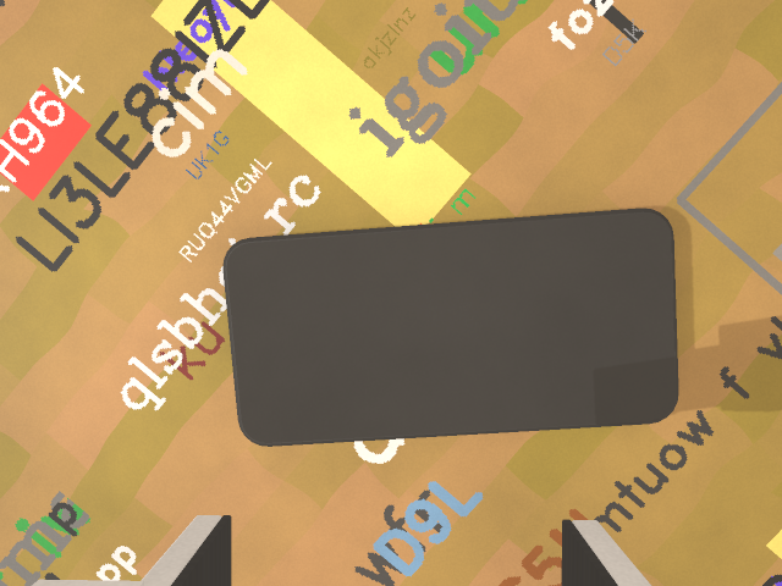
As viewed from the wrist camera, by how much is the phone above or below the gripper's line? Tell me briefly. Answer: A correction of 0.043 m up.
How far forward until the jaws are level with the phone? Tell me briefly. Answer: Something like 0.080 m.
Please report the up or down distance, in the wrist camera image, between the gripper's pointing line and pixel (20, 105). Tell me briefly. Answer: Roughly 0.125 m up.
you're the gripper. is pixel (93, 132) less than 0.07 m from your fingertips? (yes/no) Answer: no
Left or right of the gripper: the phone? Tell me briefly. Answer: Right for the phone.
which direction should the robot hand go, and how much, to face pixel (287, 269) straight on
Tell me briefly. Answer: That's 0.039 m to the left and 0.064 m up.
